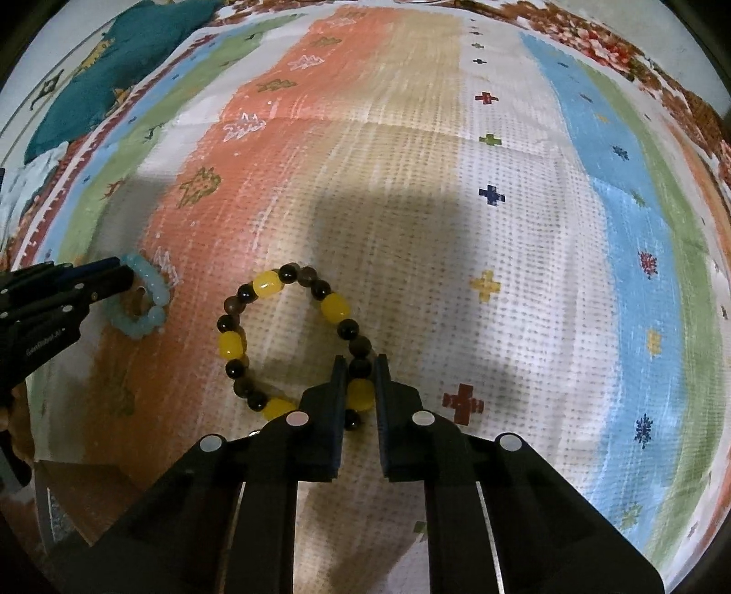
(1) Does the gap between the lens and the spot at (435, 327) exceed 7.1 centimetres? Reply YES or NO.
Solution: YES
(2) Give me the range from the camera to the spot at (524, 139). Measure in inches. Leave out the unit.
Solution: 6.2
